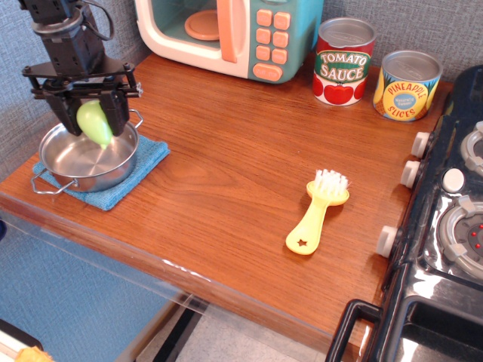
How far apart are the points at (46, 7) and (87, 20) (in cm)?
4.2
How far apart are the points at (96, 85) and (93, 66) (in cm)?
1.9
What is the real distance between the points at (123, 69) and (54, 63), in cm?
5.6
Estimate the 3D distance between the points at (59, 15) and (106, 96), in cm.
7.4
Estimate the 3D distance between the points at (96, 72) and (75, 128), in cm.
7.0
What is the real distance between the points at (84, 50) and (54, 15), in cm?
3.7
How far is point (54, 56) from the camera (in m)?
0.376
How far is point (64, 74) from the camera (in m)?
0.388
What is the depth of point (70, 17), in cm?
35.5
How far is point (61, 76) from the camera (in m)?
0.390
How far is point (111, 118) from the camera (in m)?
0.415
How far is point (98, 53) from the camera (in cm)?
40.4
